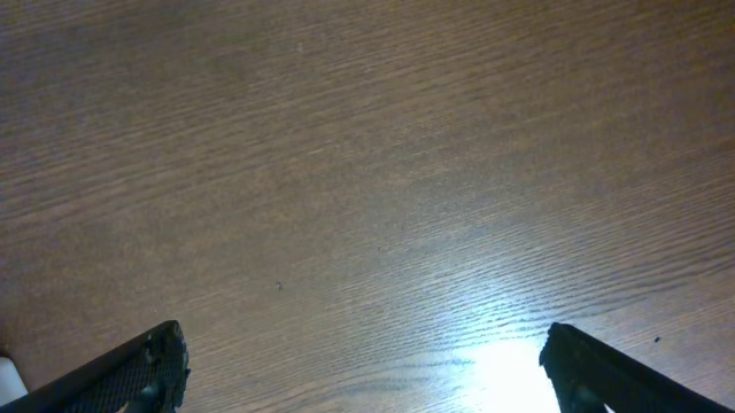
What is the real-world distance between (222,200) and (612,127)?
0.850ft

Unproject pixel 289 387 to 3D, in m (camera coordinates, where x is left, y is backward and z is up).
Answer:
(0.049, -0.244, -0.120)

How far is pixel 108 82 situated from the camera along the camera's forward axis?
0.687 feet

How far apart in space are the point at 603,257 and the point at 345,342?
18.9 cm

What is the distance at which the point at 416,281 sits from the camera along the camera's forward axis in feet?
0.806

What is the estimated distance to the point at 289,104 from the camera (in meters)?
0.222

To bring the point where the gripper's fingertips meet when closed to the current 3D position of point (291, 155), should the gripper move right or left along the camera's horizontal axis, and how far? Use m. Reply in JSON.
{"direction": "left", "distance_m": 0.044}

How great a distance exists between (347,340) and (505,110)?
0.181m

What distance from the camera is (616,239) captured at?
0.851 feet

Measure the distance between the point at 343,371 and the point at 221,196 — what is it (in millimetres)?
139

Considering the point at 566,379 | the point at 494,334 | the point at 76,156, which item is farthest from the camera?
the point at 494,334

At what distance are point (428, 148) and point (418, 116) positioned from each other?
0.83 inches

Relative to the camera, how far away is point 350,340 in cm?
24.5

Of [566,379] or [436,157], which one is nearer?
[566,379]

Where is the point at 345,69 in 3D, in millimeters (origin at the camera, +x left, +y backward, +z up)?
(11, -224, 82)

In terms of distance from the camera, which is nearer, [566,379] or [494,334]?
[566,379]

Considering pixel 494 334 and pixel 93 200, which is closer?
pixel 93 200

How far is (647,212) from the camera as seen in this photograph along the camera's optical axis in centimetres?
26.0

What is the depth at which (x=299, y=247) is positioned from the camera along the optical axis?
0.767 ft

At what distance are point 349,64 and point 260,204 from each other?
3.96 inches

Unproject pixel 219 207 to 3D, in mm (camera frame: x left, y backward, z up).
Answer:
(87, -225, -1)

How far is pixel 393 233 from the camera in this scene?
9.44 inches

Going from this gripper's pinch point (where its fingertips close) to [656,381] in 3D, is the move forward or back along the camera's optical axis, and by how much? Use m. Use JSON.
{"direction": "back", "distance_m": 0.031}

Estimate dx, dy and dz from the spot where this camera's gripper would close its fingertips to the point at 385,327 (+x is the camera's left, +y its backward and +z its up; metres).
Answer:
(-0.014, -0.152, -0.046)

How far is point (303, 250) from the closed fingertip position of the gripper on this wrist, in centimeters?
14.5

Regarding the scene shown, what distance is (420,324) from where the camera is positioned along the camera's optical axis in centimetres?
25.0

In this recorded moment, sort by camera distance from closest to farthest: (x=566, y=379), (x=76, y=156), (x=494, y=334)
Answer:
(x=566, y=379)
(x=76, y=156)
(x=494, y=334)
